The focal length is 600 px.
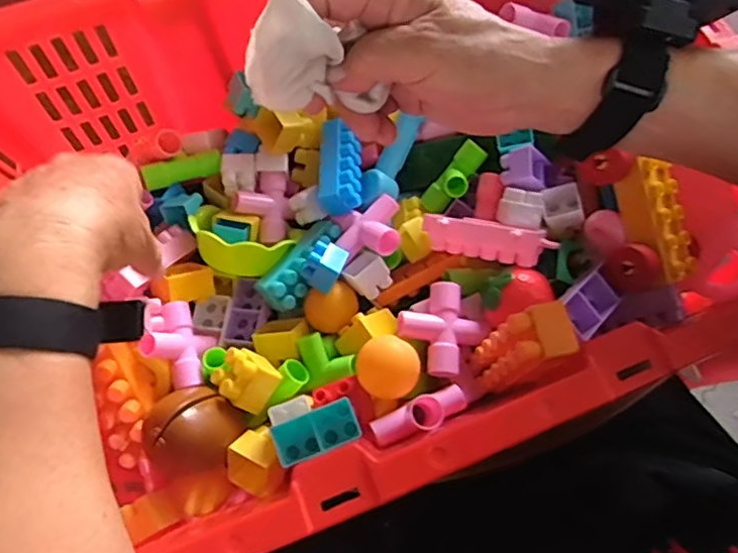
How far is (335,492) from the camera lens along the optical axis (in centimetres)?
27.7

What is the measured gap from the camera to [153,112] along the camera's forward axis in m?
0.463

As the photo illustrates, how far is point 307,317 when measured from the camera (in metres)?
0.409

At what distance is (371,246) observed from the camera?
1.321 feet

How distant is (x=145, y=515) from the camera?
1.168ft

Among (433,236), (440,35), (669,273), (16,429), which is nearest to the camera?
(16,429)

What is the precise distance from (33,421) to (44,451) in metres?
0.012

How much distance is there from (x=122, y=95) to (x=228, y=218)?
0.124 m

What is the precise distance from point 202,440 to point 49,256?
146mm

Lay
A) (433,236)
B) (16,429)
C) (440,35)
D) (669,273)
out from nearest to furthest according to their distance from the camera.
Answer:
1. (16,429)
2. (440,35)
3. (669,273)
4. (433,236)

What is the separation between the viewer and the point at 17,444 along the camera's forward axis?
0.229 meters

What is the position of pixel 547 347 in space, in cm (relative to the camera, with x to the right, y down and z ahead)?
(8.9, 3.5, 30.0)

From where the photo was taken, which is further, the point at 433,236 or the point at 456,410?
the point at 433,236

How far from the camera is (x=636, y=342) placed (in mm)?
298

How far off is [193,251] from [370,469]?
217 millimetres

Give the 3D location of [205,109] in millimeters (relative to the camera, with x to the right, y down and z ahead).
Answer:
(-127, -129, 468)

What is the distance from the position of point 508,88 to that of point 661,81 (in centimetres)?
7.0

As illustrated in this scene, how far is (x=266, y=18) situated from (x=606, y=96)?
162mm

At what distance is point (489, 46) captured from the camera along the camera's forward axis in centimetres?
27.3

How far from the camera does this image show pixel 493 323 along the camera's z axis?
37.0cm

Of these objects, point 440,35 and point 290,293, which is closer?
point 440,35

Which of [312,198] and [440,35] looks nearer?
[440,35]

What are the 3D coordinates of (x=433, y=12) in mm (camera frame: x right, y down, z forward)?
(29, -119, 272)
